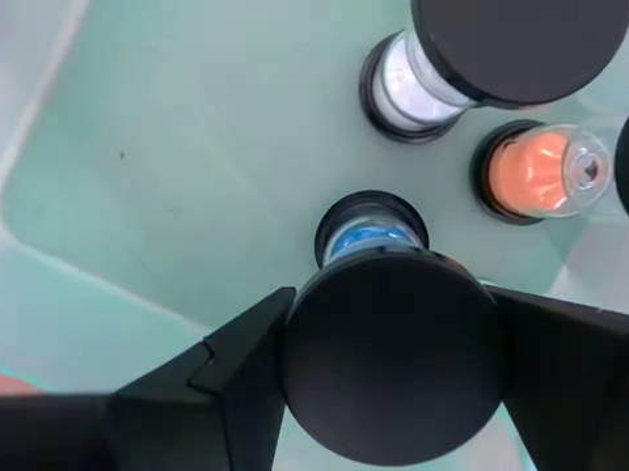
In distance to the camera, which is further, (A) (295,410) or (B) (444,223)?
(B) (444,223)

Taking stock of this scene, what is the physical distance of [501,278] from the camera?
19.2cm

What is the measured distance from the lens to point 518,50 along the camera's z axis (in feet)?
0.271

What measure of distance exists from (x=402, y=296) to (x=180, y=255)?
0.426 ft

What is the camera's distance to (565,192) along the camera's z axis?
14.6cm

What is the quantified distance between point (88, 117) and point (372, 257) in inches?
5.99

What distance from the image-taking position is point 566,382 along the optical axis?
6.4 centimetres

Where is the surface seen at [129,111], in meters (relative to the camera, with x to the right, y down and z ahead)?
(-0.076, -0.051, 0.181)

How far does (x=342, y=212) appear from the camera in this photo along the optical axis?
17.9 cm

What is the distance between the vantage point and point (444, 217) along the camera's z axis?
189 mm

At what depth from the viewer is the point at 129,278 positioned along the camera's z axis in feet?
0.622

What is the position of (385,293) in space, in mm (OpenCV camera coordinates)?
(14, 11, 83)

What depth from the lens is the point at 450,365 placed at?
8.3 cm

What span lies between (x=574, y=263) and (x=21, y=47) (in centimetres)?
25.6

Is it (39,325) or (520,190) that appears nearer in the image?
(520,190)

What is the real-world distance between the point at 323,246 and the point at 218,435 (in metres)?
0.121
